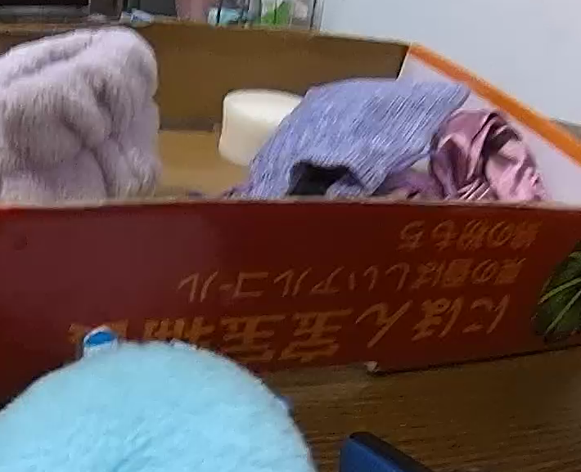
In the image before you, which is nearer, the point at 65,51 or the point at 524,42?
the point at 65,51

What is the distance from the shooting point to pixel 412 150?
0.809 feet

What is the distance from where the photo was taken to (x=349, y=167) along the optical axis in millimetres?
216

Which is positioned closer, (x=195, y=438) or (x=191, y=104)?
(x=195, y=438)

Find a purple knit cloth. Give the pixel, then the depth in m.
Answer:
(355, 135), 0.239 m

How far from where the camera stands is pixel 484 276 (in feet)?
0.652

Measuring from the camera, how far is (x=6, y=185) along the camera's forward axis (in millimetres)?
162

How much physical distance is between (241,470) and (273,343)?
6.1cm

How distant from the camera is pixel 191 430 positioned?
0.125 meters

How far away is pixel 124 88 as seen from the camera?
0.192 metres

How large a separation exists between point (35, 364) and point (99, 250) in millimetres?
41

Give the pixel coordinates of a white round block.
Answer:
[257,123]

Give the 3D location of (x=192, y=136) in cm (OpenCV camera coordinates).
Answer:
(-5.7, -5.9, 35.7)

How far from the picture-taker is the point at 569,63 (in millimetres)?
892

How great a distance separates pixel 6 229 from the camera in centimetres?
12.9

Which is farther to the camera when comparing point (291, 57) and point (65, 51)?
point (291, 57)

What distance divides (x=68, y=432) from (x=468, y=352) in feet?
0.500

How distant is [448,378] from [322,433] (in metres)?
0.060

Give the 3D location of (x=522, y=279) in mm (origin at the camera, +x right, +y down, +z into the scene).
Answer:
(84, 14, 208)
